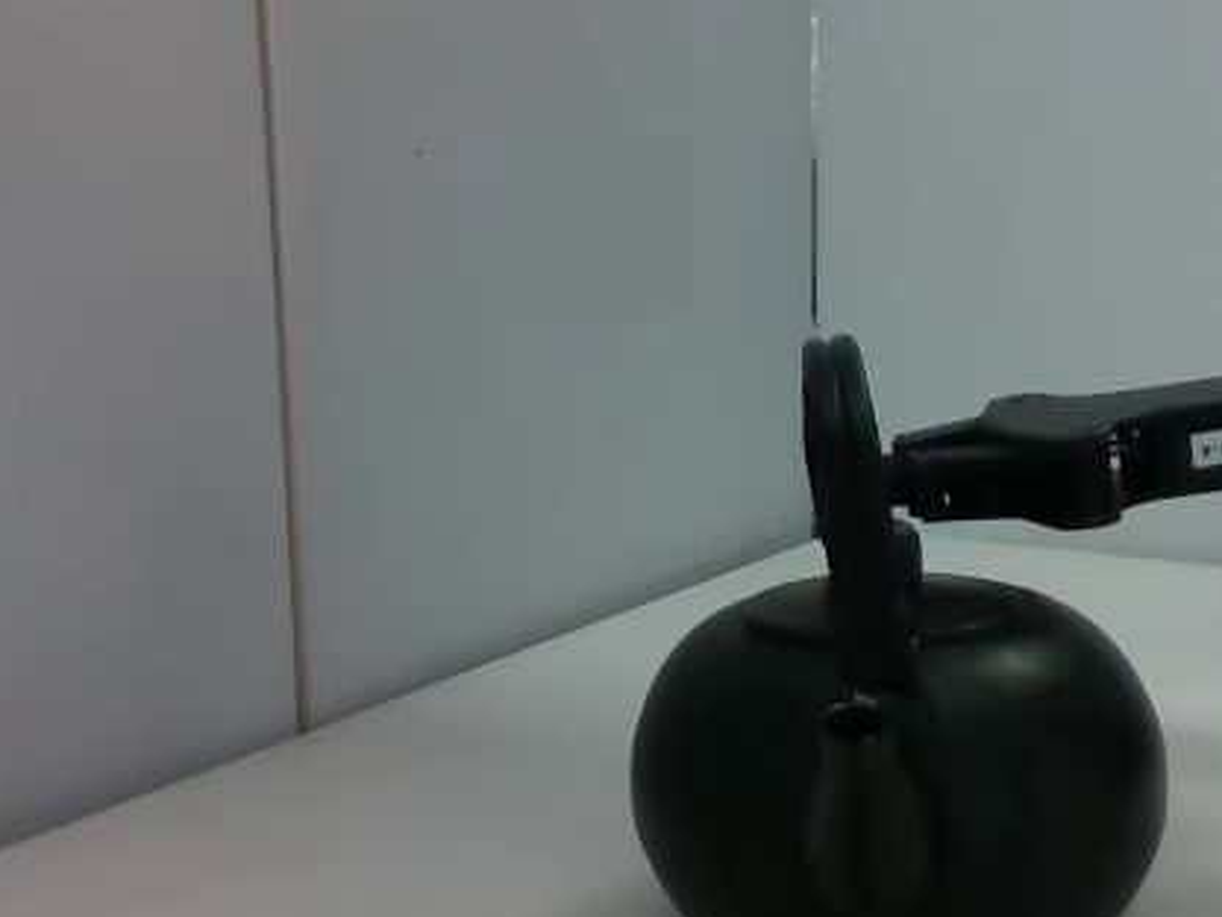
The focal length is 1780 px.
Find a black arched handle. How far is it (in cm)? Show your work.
Pixel: (873, 583)
Edges: (831, 342), (890, 693)
Apparent size = sqrt((890 - 831)^2 + (693 - 342)^2) = 356 px
True size: about 8.2 cm
Depth = focal length * true size / apparent size = 1780 * 8.2 / 356 = 41.0 cm
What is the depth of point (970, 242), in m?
0.917
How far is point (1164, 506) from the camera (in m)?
0.897
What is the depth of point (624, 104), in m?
0.795
